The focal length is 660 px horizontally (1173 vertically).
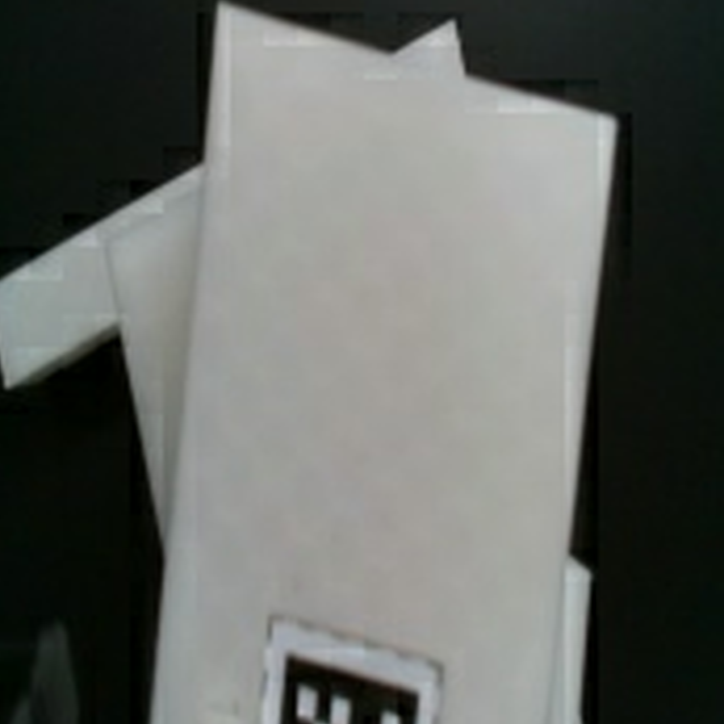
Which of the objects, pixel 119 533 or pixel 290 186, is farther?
pixel 119 533

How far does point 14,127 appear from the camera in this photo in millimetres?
253

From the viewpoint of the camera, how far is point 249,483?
9.6cm

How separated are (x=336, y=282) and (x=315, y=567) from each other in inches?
0.93

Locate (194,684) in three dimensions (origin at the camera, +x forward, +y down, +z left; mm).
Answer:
(97, 26, 24)

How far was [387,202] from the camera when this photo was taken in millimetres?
95

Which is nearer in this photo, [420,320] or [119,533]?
[420,320]

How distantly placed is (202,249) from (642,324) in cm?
22.3

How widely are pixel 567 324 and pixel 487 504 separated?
1.9 centimetres

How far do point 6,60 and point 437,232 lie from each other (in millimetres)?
221

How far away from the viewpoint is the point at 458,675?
98 millimetres

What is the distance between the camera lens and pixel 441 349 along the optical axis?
0.096 meters

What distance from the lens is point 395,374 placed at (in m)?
0.096

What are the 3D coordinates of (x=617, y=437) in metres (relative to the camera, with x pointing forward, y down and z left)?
(0.270, 0.017, -0.104)

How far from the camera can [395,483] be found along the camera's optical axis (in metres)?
0.097

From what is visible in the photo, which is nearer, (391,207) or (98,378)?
(391,207)

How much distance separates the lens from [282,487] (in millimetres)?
96

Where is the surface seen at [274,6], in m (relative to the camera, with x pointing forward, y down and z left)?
(0.258, -0.078, 0.034)

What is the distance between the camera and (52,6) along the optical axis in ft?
0.829

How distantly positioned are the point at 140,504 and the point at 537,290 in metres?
0.201

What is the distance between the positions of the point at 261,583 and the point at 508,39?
20.3 centimetres
